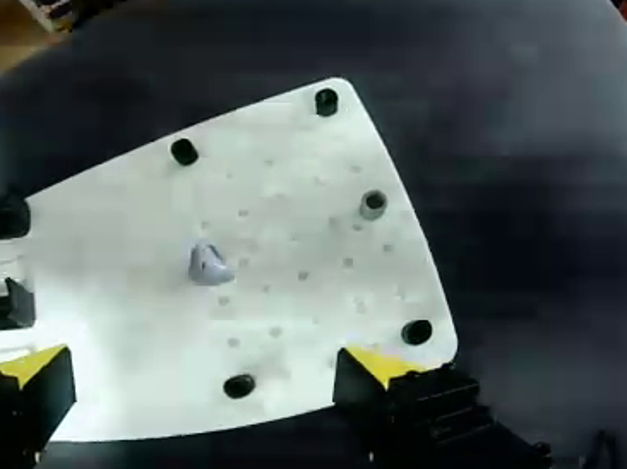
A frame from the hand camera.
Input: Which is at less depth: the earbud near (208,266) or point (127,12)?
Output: earbud near (208,266)
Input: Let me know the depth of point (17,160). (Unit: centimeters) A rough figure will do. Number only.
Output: 20
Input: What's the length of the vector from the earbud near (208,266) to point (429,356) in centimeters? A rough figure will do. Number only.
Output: 11
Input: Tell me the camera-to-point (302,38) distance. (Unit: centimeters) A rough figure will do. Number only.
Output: 21
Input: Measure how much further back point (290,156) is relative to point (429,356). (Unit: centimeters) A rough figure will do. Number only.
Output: 3
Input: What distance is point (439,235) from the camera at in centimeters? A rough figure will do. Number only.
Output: 17
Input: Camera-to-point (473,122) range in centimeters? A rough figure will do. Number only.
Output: 19
